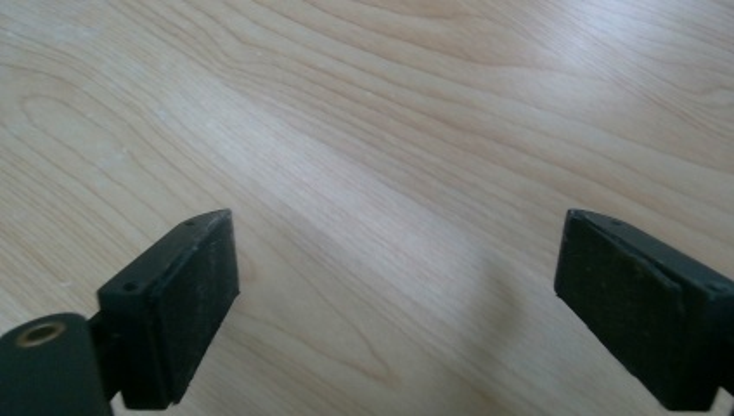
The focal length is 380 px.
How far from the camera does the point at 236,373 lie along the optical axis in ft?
0.34

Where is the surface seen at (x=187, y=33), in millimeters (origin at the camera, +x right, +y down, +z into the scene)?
(-68, -66, 142)

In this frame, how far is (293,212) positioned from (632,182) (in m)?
0.12

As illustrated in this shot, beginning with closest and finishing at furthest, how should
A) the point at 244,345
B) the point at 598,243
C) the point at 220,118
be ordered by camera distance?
the point at 598,243, the point at 244,345, the point at 220,118

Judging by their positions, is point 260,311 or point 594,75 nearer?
point 260,311

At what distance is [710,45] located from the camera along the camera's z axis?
0.496 ft

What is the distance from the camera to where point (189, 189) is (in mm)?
120

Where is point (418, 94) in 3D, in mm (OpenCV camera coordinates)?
(19, -41, 137)

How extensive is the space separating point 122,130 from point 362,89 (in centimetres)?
8.4

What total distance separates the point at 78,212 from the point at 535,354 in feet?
0.47

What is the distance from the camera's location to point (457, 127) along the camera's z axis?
0.13 meters

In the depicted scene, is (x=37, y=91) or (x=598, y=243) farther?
(x=37, y=91)

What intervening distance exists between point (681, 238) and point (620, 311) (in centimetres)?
7.2

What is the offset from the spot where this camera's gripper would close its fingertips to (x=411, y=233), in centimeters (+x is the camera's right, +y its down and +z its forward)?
(0.5, 0.1, 0.6)

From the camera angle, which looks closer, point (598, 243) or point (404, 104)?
point (598, 243)

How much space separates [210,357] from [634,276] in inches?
4.05

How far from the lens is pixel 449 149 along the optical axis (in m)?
0.13

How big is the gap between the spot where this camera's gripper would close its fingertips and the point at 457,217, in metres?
0.02

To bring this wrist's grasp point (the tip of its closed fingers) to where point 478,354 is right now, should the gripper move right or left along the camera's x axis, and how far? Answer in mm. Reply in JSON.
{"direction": "right", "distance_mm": 23}

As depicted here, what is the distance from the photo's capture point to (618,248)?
0.238ft

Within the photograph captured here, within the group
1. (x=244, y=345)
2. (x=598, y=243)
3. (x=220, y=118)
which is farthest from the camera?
(x=220, y=118)

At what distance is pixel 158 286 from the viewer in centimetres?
6.1

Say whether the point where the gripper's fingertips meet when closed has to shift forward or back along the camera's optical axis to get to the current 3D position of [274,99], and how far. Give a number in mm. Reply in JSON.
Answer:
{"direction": "forward", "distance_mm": 21}

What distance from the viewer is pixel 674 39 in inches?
5.97

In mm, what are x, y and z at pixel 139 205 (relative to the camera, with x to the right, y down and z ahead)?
(-71, -1, 118)

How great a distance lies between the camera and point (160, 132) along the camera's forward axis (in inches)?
5.00
